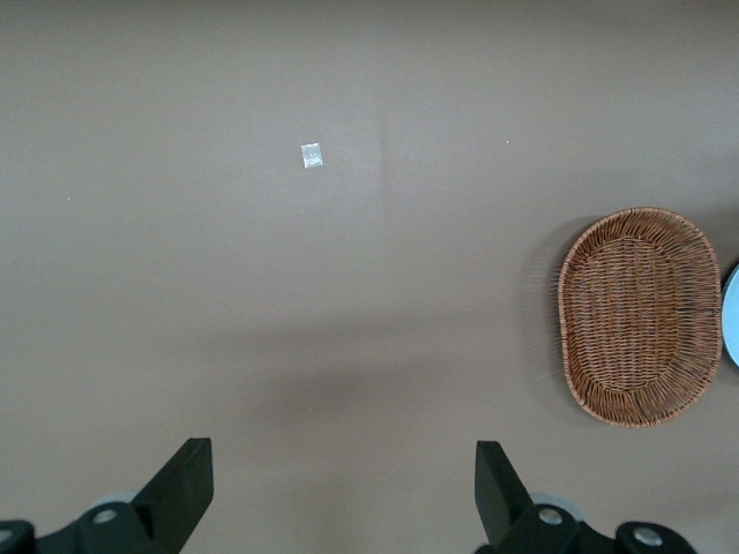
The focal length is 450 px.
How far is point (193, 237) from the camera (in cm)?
58.7
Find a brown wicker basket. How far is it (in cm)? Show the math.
Pixel: (640, 282)
Opposite edges: (637, 208), (642, 426)
Size in pixels = √((642 - 637)² + (426 - 208)²) = 218 px
Actual size ≈ 29.2 cm
Distance from the camera = focal length · actual size / size in pixels = 450 · 29.2 / 218 = 60.3 cm
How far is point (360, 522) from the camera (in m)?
0.640
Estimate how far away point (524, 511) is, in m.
0.097
